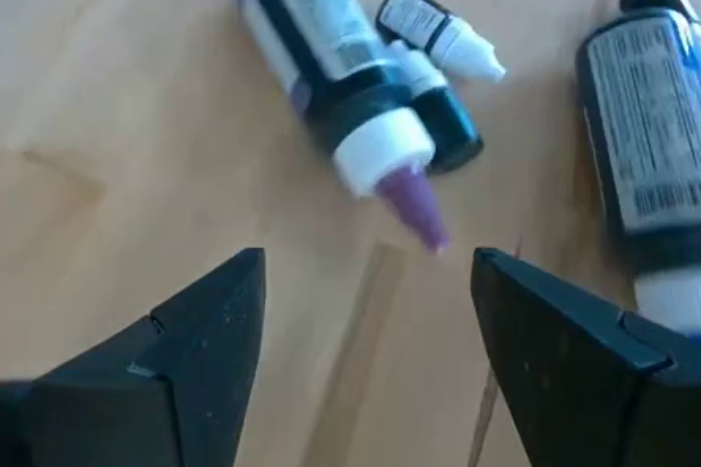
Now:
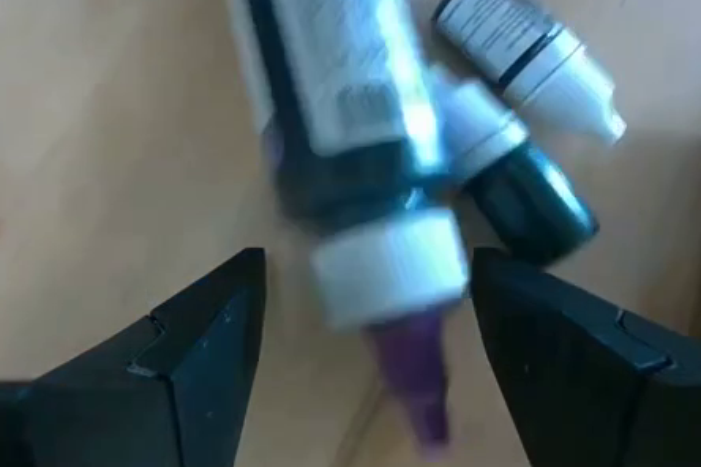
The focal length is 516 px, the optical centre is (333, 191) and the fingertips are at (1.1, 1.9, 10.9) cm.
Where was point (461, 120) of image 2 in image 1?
[405, 70]
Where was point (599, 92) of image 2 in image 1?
[484, 47]
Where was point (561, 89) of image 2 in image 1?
[460, 48]
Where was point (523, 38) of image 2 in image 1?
[432, 22]
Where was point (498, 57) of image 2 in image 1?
[420, 35]
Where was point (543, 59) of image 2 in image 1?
[447, 33]
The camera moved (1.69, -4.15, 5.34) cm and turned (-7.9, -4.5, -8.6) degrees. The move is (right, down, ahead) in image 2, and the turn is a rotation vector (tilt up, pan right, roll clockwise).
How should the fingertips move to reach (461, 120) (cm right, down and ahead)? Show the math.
In image 1: (405, 70)
Lens distortion: small
With the camera's turn undone = (405, 70) rotated by (7.9, 4.5, 8.6) degrees = (475, 6)
Parallax in y = 6 - 120 = -114 px
Pixels from centre = 6 - 191 = -185 px
Depth = (focal length × move down - pixels from centre × move ahead) / parallax = (516 × (-4.15) - (-185) × 5.34) / (-114) = (-2141.4 - (-987.9)) / (-114) = -1153.5 / (-114) = 10.1 cm
Right of the camera = (x - centre x) × depth / focal length = (461 - 333) × 10.1 / 516 = 2.5 cm
Down from the camera = (y - centre y) × depth / focal length = (120 - 191) × 10.1 / 516 = -1.4 cm
Offset = (right, down, depth) - fingertips = (2.5, -1.4, 10.1) - (1.1, 1.9, 10.9) = (1.4, -3.3, -0.8) cm
Between the fingers? no
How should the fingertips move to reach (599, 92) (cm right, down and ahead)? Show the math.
In image 1: (484, 47)
Lens distortion: small
With the camera's turn undone = (484, 47) rotated by (7.9, 4.5, 8.6) degrees = (565, -9)
Parallax in y = -9 - 92 = -101 px
Pixels from centre = -9 - 191 = -200 px
Depth = (focal length × move down - pixels from centre × move ahead) / parallax = (516 × (-4.15) - (-200) × 5.34) / (-101) = (-2141.4 - (-1068)) / (-101) = -1073.4 / (-101) = 10.6 cm
Right of the camera = (x - centre x) × depth / focal length = (599 - 333) × 10.6 / 516 = 5.5 cm
Down from the camera = (y - centre y) × depth / focal length = (92 - 191) × 10.6 / 516 = -2.0 cm
Offset = (right, down, depth) - fingertips = (5.5, -2.0, 10.6) - (1.1, 1.9, 10.9) = (4.4, -3.9, -0.3) cm
Between the fingers? no
